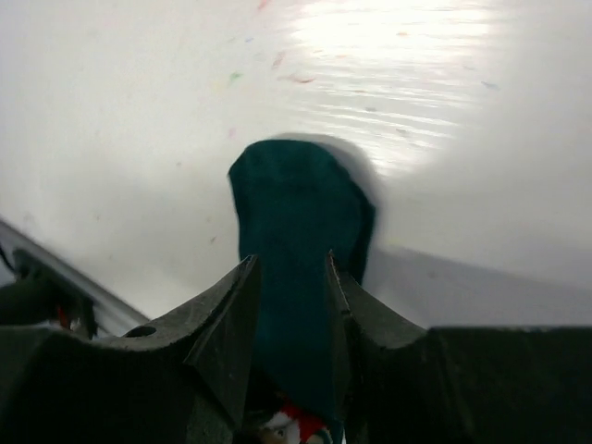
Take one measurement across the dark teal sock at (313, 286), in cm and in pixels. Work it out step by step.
Real size ≈ 15.5 cm
Endpoints: (295, 140), (330, 417)
Size in the image = sqrt((330 - 295)^2 + (417 - 140)^2) = 279 px
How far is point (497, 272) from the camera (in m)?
0.145
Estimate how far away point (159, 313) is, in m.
0.330
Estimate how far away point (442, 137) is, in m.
0.142
